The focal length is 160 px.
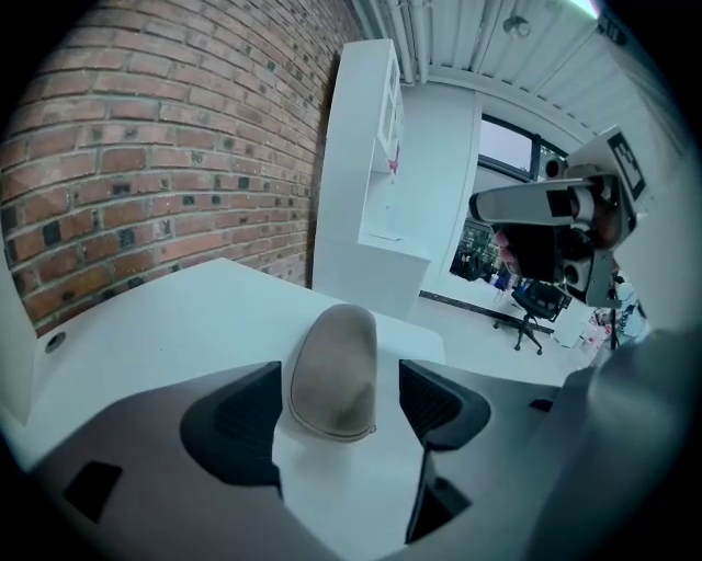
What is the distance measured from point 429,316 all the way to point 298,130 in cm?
182.8

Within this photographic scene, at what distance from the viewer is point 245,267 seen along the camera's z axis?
39.6 centimetres

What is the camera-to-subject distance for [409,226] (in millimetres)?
1749

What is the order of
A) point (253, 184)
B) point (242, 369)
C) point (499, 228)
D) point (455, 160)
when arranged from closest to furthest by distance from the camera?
1. point (242, 369)
2. point (499, 228)
3. point (253, 184)
4. point (455, 160)

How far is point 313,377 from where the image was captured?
0.432ft

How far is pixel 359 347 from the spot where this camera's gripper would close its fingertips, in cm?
5.1

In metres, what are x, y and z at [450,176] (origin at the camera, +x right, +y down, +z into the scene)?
(1.098, -1.108, 1.450)

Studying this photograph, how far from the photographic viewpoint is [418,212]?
1.67 metres

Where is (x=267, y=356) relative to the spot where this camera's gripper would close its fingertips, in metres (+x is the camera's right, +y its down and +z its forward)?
(-0.108, 0.043, 0.074)

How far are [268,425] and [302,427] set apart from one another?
0.08 m

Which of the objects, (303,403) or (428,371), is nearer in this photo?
(428,371)

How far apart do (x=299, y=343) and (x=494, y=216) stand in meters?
0.25

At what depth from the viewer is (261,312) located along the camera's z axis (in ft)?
0.84

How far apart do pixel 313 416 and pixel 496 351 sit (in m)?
1.86

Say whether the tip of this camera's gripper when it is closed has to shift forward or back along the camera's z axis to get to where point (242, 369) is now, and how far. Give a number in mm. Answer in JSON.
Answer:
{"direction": "back", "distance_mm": 43}

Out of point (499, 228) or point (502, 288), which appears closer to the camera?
point (499, 228)

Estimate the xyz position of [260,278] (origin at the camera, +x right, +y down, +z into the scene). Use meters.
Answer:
(-0.202, -0.002, 0.357)

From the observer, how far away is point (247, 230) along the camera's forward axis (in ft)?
1.74

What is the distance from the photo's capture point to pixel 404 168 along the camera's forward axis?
154.1cm

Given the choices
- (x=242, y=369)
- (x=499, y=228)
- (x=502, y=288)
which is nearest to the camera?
(x=242, y=369)

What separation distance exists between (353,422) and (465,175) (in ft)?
7.19

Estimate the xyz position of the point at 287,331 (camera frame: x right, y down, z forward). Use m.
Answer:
(-0.088, 0.076, 0.230)

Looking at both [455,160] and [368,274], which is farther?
[455,160]

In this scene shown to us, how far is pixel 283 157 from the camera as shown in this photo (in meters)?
0.56

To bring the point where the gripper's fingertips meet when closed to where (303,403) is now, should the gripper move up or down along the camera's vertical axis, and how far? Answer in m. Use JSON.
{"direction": "down", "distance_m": 0.051}

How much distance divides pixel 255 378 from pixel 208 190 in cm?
54.1

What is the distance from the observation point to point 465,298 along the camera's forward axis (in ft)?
5.99
